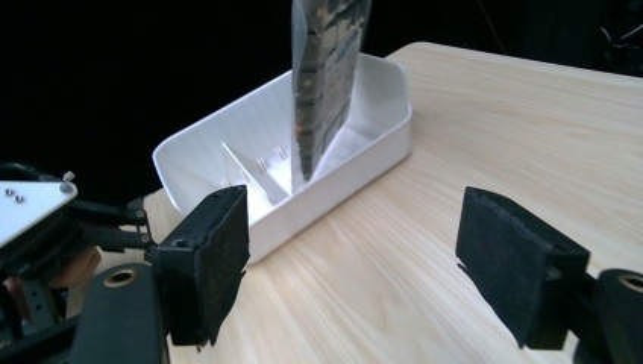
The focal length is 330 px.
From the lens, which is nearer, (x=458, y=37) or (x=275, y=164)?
(x=275, y=164)

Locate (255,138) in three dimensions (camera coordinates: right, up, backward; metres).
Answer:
(-0.075, 0.049, -0.379)

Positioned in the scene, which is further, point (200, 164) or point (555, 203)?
point (200, 164)

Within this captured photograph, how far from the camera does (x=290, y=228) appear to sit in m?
0.294

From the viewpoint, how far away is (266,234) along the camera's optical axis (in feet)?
0.917

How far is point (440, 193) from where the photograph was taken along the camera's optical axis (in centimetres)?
29.6

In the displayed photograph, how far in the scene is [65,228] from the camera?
0.829 ft

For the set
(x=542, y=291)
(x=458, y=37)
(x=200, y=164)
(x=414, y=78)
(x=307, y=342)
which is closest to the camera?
(x=542, y=291)

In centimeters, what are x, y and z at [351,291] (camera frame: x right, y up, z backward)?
(2.3, -8.5, -25.4)

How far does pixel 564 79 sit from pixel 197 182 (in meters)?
0.417

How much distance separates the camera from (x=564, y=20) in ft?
3.426

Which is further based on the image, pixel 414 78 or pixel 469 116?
pixel 414 78

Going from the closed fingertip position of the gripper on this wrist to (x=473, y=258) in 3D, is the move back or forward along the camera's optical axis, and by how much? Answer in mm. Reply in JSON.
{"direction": "back", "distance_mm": 21}

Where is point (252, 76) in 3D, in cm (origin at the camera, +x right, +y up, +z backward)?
(-22.0, 33.8, -105.8)

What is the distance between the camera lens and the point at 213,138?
1.160ft

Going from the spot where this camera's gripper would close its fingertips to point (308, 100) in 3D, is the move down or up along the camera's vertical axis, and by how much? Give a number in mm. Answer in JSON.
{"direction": "up", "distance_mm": 66}

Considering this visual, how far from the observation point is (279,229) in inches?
11.27

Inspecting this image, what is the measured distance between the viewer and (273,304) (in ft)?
0.878

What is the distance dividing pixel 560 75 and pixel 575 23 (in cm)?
92.8

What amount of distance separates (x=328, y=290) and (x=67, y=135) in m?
0.887

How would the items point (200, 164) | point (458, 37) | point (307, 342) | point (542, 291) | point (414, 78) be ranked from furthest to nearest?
point (458, 37)
point (414, 78)
point (200, 164)
point (307, 342)
point (542, 291)

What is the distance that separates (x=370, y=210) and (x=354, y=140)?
11.4 cm

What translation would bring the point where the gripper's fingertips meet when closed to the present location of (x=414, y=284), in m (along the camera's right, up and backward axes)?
(0.060, -0.069, -0.130)

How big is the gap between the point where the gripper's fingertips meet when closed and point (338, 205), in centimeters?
21.3

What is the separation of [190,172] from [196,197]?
0.032 meters

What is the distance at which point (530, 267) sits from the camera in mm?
70

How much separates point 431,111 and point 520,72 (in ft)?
0.390
